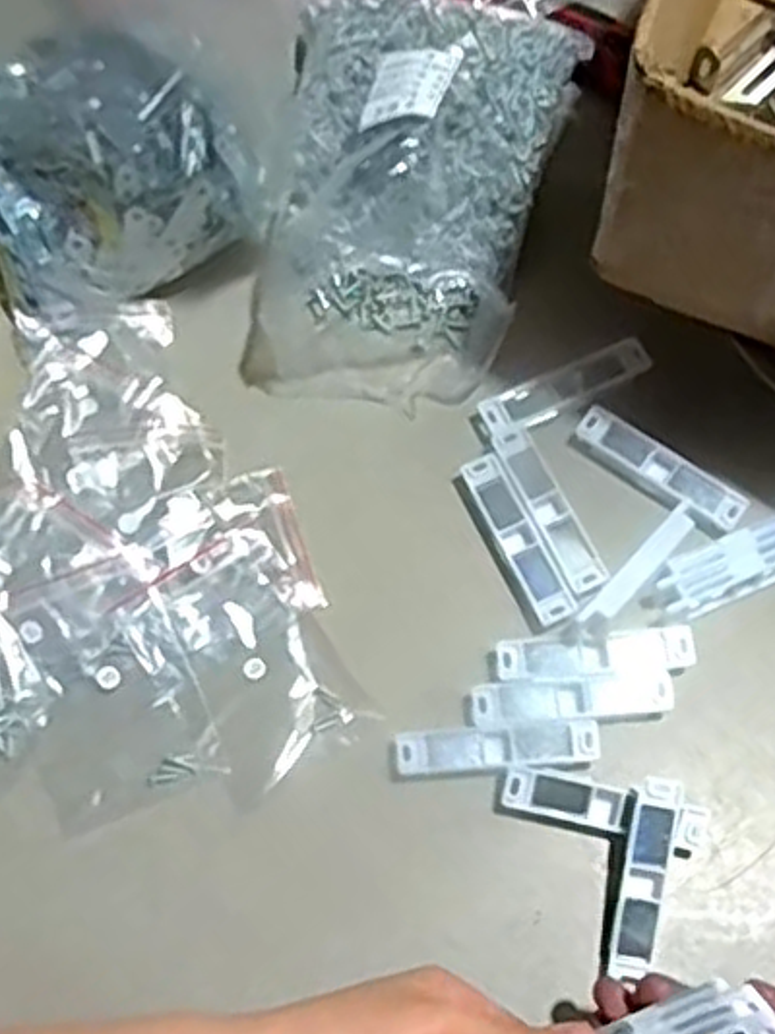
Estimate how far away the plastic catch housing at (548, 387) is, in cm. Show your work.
Edge pixels: (473, 431), (649, 358)
Real size ≈ 10.0 cm
Size in the image = sqrt((649 - 473)^2 + (431 - 358)^2) = 191 px
Focal length ≈ 1130 px
Distance = focal length * real size / size in the image = 1130 * 10.0 / 191 = 59.2 cm
